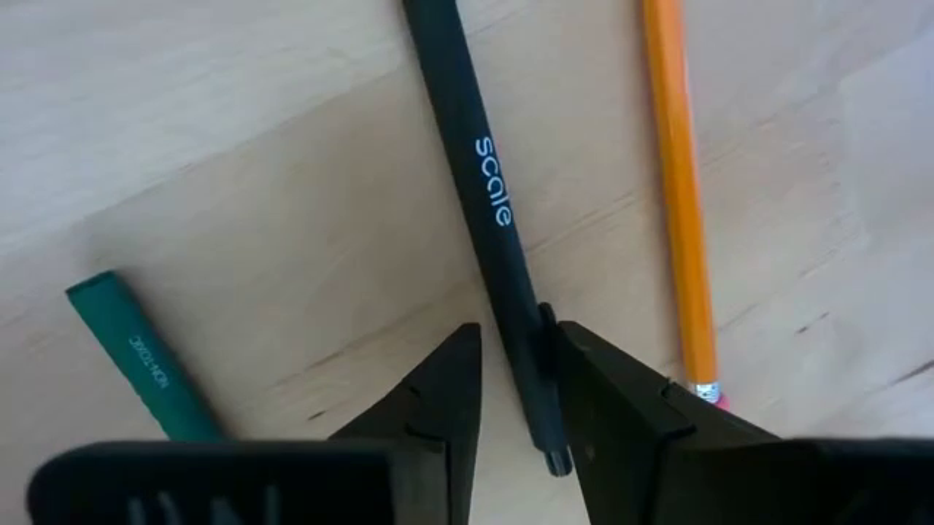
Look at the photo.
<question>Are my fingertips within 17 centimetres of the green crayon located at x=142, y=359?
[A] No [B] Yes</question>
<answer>[B] Yes</answer>
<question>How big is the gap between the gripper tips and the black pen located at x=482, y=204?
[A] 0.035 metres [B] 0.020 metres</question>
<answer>[A] 0.035 metres</answer>
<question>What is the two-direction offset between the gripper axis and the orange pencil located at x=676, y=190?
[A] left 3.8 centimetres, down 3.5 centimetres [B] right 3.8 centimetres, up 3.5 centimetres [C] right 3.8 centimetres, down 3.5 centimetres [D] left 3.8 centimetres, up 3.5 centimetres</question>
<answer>[B] right 3.8 centimetres, up 3.5 centimetres</answer>
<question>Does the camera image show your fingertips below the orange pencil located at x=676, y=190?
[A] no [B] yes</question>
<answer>[B] yes</answer>
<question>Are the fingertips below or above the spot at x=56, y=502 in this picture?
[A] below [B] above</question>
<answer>[B] above</answer>
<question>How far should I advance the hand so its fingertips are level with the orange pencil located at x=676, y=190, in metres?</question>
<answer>0.013 metres</answer>
